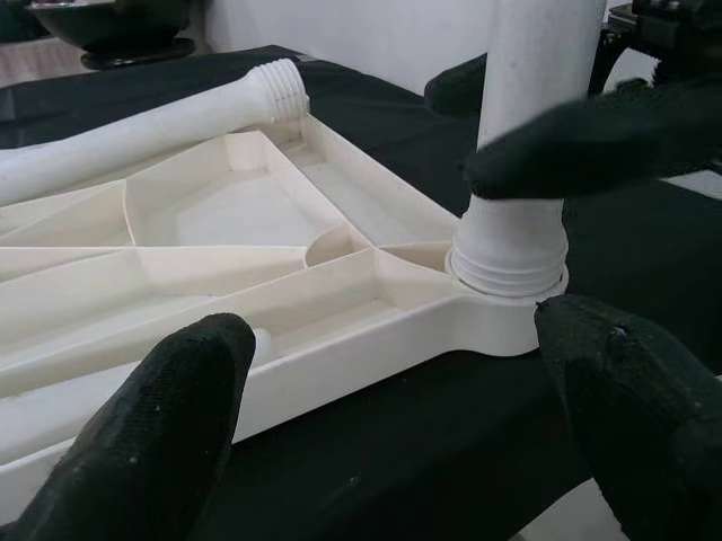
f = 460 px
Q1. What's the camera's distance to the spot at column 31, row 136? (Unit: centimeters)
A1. 44.6 centimeters

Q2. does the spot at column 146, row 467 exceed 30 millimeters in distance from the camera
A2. yes

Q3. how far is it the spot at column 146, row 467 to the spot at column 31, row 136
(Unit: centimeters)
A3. 51.7 centimeters

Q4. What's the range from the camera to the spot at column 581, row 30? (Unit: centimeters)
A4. 15.3 centimeters

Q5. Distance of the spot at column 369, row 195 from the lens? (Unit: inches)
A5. 13.8 inches

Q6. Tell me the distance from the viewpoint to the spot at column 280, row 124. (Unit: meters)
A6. 0.408 meters

